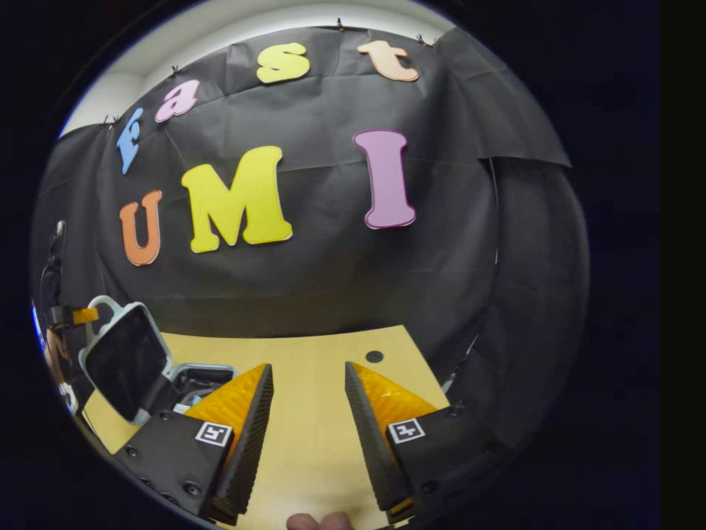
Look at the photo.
Which would the camera see as farther away: the point at (340, 317) or the point at (357, 456)? Answer in a sentence.
Answer: Of the pair the point at (340, 317) and the point at (357, 456), the one farther out is the point at (340, 317).
quick q: the point at (318, 383) farther from cam than the point at (501, 354)? True or false?
Answer: false
Along the viewing direction, how far away is the point at (476, 216)? Answer in a sentence.
Answer: Along the camera's viewing axis, the point at (476, 216) is 75.2cm out.
Find the depth of the point at (334, 177). Answer in a sentence.
Answer: The point at (334, 177) has a depth from the camera of 65.6cm.
Quick one: depth of the point at (437, 207)? Answer in a sentence.
Answer: Relative to the camera, the point at (437, 207) sits at a depth of 72.6cm.
